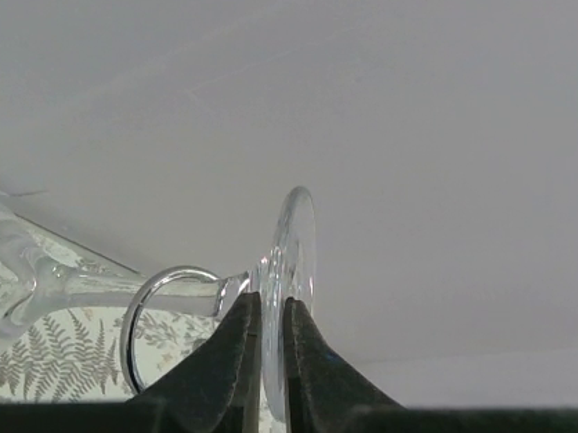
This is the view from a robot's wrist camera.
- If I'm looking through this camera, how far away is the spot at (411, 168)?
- 45.8 cm
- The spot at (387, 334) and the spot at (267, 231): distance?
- 40.6 cm
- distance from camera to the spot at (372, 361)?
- 104.6 cm
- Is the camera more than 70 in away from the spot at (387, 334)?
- No
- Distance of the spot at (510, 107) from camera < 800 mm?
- Yes
